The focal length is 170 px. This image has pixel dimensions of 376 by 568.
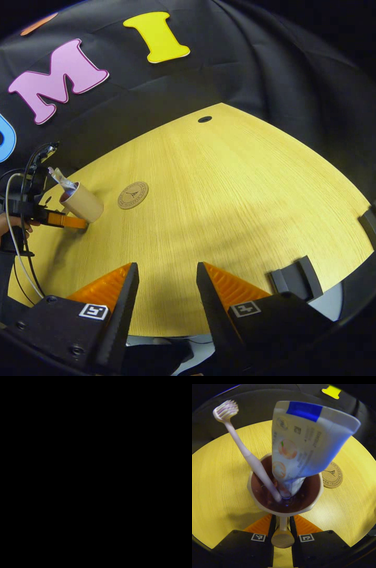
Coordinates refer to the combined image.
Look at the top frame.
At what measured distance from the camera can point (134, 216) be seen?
331 millimetres

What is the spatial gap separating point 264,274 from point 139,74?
0.698 m

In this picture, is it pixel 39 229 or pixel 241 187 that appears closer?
pixel 241 187

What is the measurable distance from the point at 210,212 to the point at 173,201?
0.278ft

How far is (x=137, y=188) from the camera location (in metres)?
0.402

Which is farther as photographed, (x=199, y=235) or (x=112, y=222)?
(x=112, y=222)

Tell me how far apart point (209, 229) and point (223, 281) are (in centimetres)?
14.6

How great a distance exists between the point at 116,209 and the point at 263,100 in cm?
71.4

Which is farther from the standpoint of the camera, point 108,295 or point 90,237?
point 90,237

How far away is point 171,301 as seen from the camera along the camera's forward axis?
17.7 cm

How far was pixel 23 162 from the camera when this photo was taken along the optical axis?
19.36 inches

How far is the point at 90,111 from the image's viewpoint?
49.7 centimetres

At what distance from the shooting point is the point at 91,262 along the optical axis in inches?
10.70

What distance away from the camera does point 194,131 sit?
0.519m

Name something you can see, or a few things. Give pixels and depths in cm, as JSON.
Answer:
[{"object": "yellow wooden table", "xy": [236, 198], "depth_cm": 27.5}, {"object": "cup", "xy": [84, 203], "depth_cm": 35.0}]

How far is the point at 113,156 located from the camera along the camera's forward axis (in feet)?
2.013

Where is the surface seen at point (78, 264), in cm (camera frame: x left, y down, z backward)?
(23.8, 19.4, -27.6)

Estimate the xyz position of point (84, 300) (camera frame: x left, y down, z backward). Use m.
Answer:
(0.062, 0.082, -0.067)
